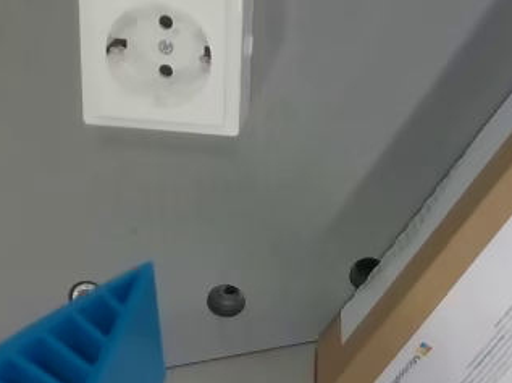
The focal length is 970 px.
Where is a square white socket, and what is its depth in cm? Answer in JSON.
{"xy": [162, 15], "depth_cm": 38.5}
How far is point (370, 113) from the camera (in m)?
0.436
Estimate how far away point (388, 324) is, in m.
0.414
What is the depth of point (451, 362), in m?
0.421
